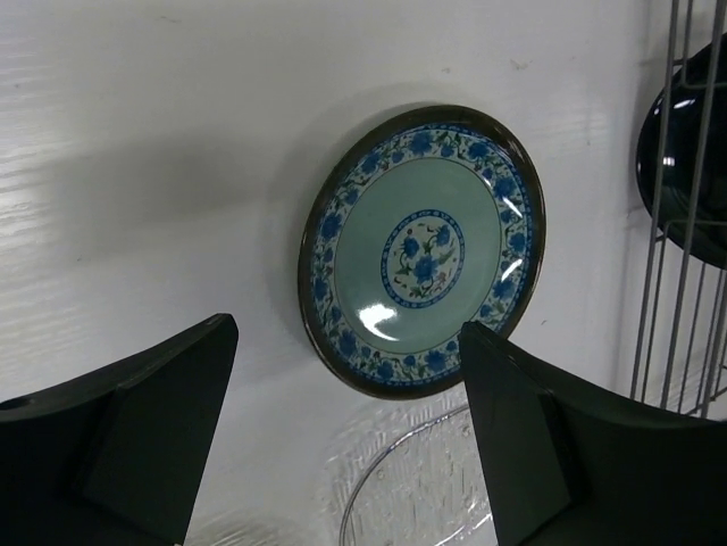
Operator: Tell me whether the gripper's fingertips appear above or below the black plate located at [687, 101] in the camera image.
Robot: Below
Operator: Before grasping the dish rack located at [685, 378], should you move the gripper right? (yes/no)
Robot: Yes
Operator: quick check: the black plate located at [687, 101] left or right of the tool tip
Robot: Right
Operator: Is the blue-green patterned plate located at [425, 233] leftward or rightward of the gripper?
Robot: Right
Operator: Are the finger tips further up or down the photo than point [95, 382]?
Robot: Up
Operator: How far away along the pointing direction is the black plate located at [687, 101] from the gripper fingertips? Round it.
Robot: ~7 inches
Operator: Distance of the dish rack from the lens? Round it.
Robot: ~17 inches
